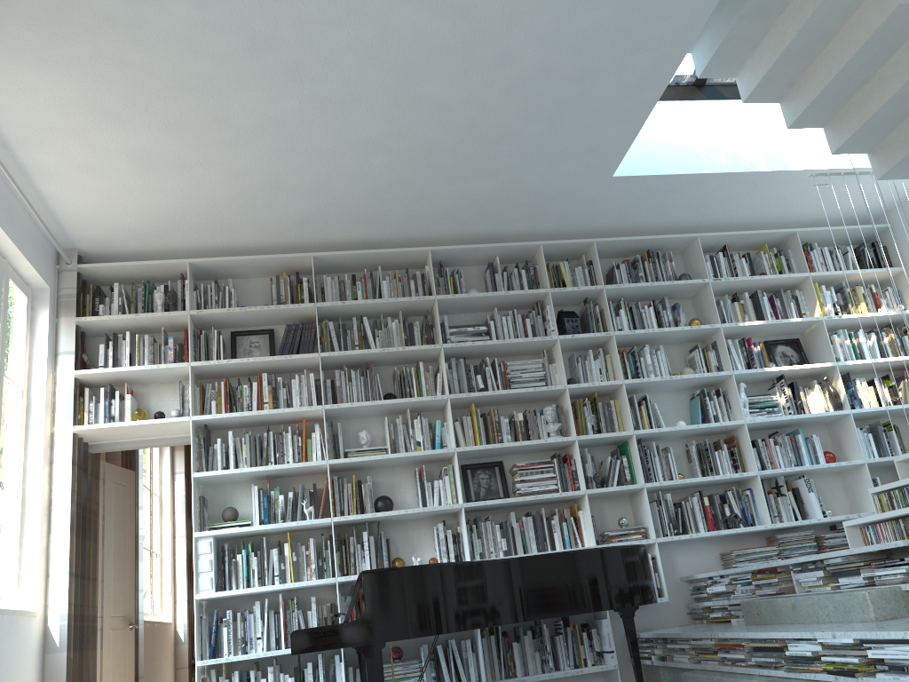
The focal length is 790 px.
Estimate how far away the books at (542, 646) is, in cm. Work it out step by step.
Edges: (538, 621), (549, 672)
Real size ≈ 33.9 cm
Size in the image = √((549 - 538)² + (672 - 621)²) = 52 px
Depth = focal length · real size / size in the image = 790 · 33.9 / 52 = 515.0 cm
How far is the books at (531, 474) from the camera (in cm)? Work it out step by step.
Edges: (512, 476), (553, 471)
Real size ≈ 28.5 cm
Size in the image = √((553 - 512)² + (476 - 471)²) = 41 px
Depth = focal length · real size / size in the image = 790 · 28.5 / 41 = 549.1 cm
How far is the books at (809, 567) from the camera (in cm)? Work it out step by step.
Edges: (790, 569), (824, 566)
Real size ≈ 17.5 cm
Size in the image = √((824 - 790)² + (569 - 566)²) = 34 px
Depth = focal length · real size / size in the image = 790 · 17.5 / 34 = 406.6 cm
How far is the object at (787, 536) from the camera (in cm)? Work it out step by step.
Edges: (766, 540), (812, 533)
Real size ≈ 32.9 cm
Size in the image = √((812 - 766)² + (540 - 533)²) = 47 px
Depth = focal length · real size / size in the image = 790 · 32.9 / 47 = 553.0 cm
